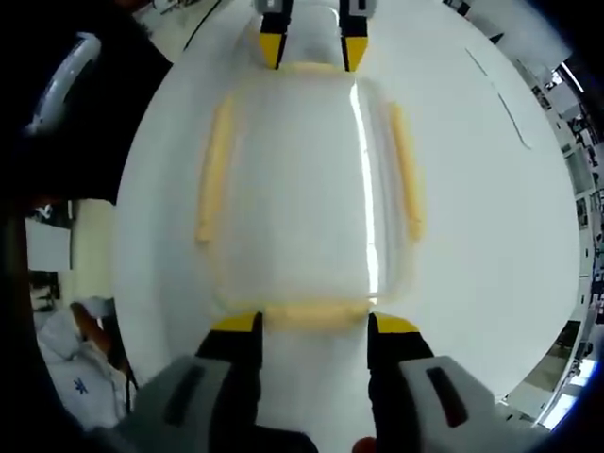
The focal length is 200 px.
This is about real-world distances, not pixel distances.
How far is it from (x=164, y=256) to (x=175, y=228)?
0.02 metres

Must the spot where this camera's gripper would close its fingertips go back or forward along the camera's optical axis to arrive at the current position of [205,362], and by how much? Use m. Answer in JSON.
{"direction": "back", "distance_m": 0.076}

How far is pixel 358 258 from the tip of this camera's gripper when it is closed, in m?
0.04

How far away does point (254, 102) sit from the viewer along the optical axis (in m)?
0.14

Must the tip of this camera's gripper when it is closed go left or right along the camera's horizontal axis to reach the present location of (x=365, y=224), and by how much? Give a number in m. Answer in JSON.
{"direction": "right", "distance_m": 0.025}

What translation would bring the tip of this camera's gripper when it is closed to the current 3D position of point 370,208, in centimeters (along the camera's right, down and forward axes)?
(2.9, -7.0, 0.5)

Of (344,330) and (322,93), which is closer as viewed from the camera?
(344,330)

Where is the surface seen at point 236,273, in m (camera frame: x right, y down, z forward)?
(-0.050, 0.029, 0.123)

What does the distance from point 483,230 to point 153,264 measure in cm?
29.5

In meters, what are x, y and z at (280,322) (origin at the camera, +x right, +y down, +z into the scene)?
(-0.021, 0.062, 0.121)

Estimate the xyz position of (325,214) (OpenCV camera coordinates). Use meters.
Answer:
(0.008, -0.009, 0.131)

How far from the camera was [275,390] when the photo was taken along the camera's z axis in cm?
11.4

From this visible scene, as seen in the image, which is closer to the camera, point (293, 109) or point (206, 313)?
point (206, 313)

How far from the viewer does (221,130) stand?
5.16 inches

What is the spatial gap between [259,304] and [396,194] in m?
0.12

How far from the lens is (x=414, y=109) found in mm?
151

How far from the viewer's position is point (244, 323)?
9.0 cm

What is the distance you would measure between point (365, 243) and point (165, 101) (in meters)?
0.26

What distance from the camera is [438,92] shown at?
15.9cm

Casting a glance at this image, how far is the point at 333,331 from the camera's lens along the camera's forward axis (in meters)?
0.12

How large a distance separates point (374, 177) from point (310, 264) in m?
0.08

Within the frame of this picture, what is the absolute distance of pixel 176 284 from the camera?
0.398 ft

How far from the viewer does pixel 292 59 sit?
0.504 ft

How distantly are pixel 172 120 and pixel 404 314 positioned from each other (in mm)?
270
